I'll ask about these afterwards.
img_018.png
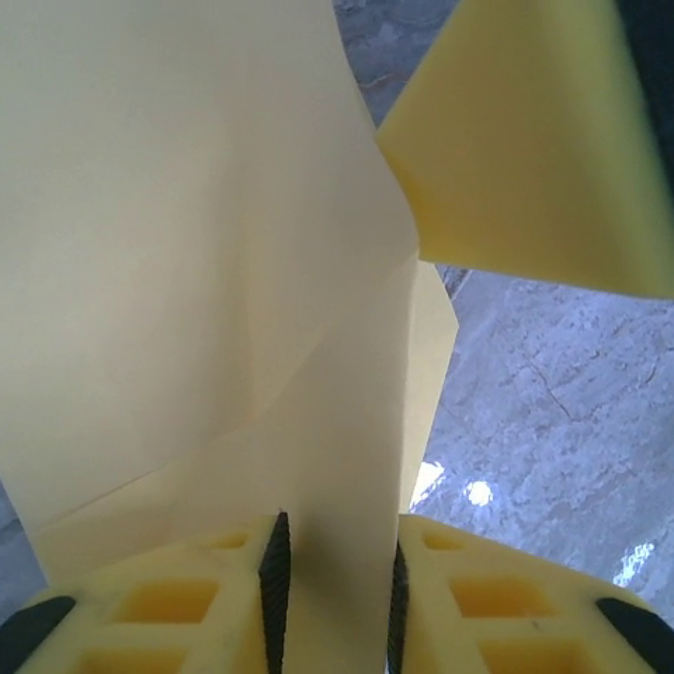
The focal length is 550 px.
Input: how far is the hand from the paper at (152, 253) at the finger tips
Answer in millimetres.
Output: about 61 mm
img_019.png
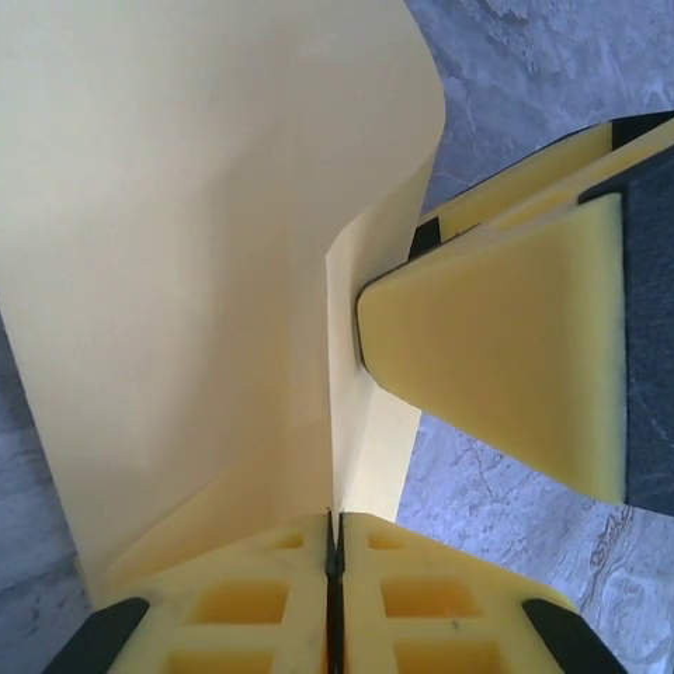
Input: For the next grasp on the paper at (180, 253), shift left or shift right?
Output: left
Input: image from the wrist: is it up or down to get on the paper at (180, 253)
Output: up
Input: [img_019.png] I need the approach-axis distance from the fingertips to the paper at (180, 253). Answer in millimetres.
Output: about 19 mm
